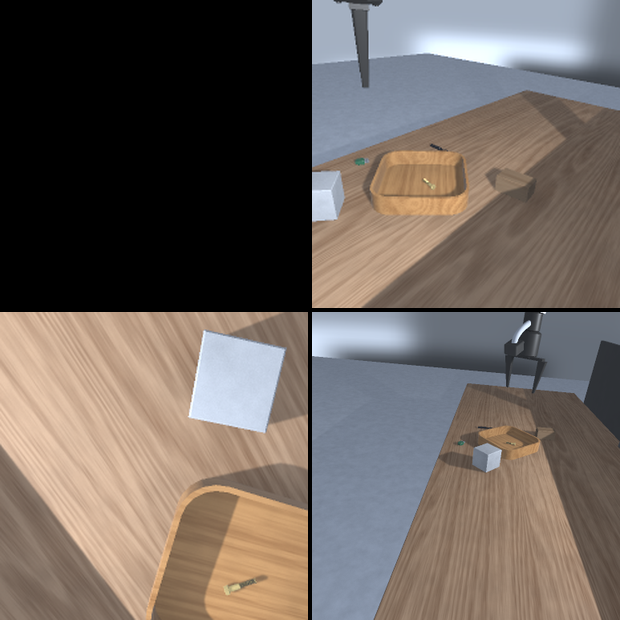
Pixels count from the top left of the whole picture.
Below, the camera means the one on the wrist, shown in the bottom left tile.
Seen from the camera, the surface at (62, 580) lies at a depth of 350 mm.
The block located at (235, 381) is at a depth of 249 mm.
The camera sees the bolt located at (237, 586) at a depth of 321 mm.
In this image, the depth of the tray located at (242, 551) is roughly 322 mm.
